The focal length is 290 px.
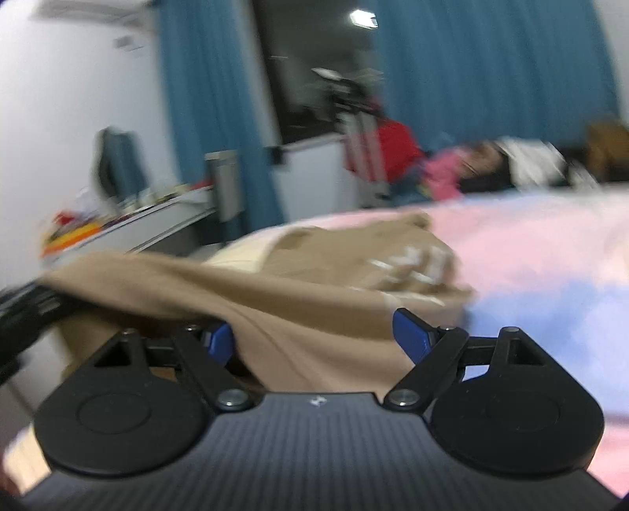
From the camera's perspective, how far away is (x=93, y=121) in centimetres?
118.7

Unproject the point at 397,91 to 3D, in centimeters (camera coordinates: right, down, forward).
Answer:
(40.8, -80.2, 135.0)

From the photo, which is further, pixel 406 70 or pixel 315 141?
pixel 315 141

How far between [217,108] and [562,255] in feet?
6.157

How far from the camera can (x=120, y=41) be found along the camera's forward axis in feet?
4.133

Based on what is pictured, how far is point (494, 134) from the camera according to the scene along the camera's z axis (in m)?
1.297

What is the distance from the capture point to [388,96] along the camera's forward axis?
53.82 inches

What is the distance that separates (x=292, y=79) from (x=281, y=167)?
597mm

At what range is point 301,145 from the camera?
1.708 metres

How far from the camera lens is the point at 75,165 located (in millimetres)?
1098

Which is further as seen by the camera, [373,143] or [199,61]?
[199,61]

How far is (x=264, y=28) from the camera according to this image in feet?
5.119

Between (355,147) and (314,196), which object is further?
(314,196)

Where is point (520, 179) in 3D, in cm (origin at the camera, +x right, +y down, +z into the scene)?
(78.2, -25.4, 92.5)

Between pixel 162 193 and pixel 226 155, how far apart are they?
0.556 metres

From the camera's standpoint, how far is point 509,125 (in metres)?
1.249

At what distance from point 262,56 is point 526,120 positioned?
168.1cm

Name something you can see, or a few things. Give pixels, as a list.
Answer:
- tan garment (314, 282)
